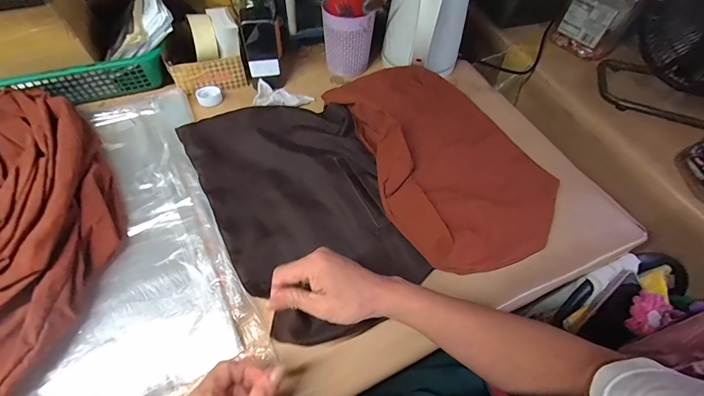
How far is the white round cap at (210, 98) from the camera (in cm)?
62.0
